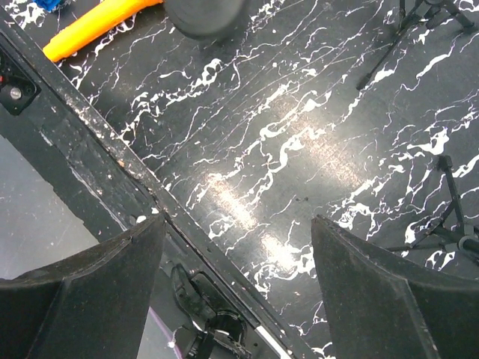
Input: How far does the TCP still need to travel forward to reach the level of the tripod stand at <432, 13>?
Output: 28.6 centimetres
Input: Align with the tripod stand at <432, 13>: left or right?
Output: right
